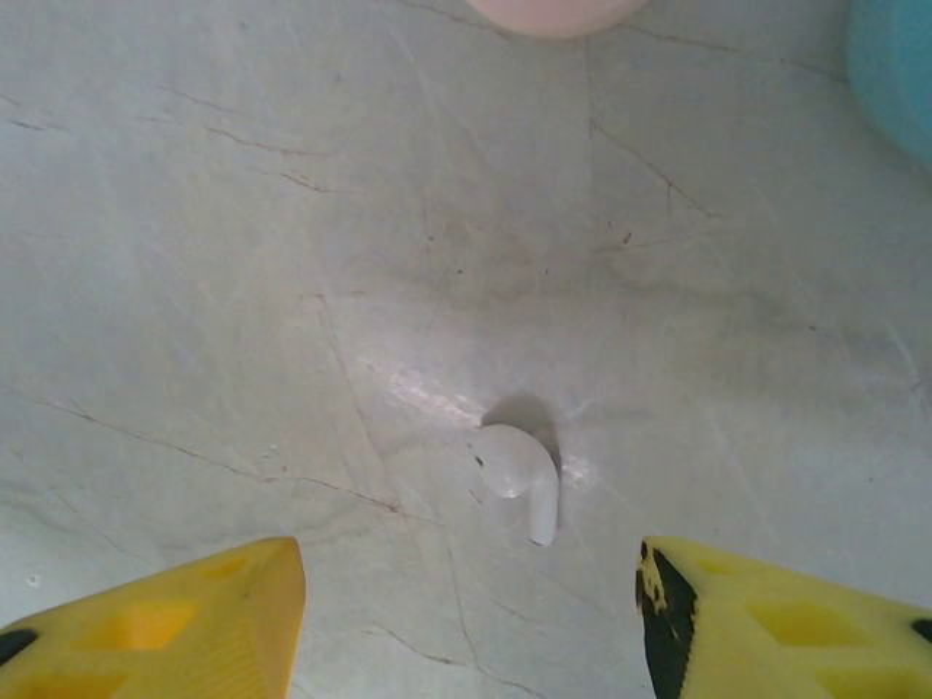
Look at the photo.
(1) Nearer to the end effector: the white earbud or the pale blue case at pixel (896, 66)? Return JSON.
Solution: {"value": "white earbud"}
